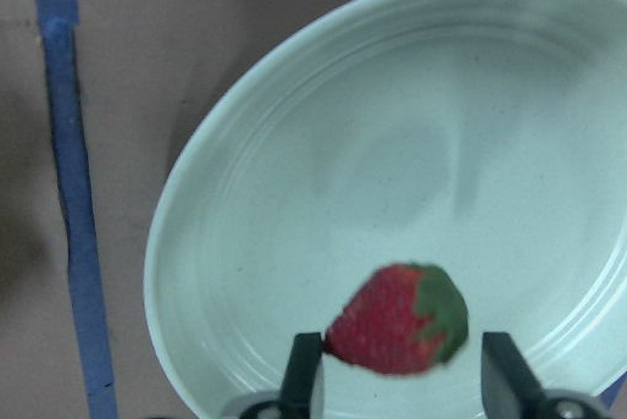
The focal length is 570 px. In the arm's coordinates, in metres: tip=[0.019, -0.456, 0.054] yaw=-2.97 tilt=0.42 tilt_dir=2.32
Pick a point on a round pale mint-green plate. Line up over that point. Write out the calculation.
Round pale mint-green plate: at (506, 125)
Going straight down, the gripper lands at: (364, 262)
Gap right in the image: about 0.048 m
Gap up in the image: about 0.045 m
Image right, in the arm's axes = (cos(yaw), sin(yaw)) = (cos(-2.97), sin(-2.97)) = (-0.985, -0.171)
Image up, in the arm's axes = (-sin(yaw), cos(yaw)) = (0.171, -0.985)
Move = gap right * image right + gap up * image up = 0.048 * (-0.985, -0.171) + 0.045 * (0.171, -0.985) = (-0.040, -0.053) m
New position = tip + move = (0.019, -0.456) + (-0.040, -0.053) = (-0.021, -0.509) m
Distance to move = sqrt((-0.040)^2 + (-0.053)^2) = 0.066 m
Lined up before the move (within 0.02 m)? 0.066 >= 0.02, so no
